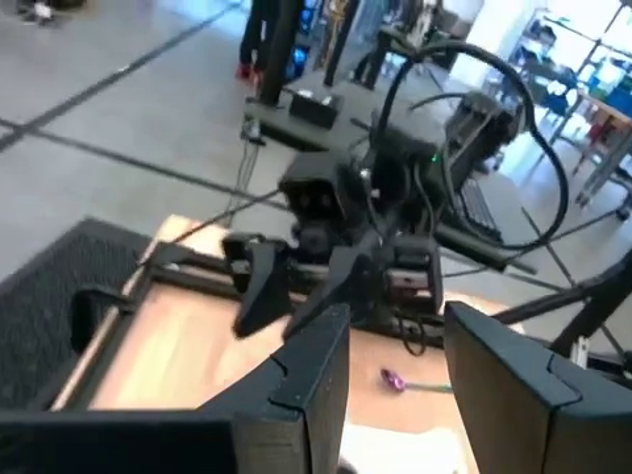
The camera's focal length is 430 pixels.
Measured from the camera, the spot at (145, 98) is 3.20 meters away.
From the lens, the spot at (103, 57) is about 3.52 meters away.
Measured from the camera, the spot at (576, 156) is 4.85 meters away.
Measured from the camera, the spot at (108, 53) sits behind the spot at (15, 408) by 2.91 meters.
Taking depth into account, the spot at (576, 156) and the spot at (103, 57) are 4.99 meters apart.
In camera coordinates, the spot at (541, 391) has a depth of 0.06 meters.
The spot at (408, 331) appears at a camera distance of 0.73 meters.
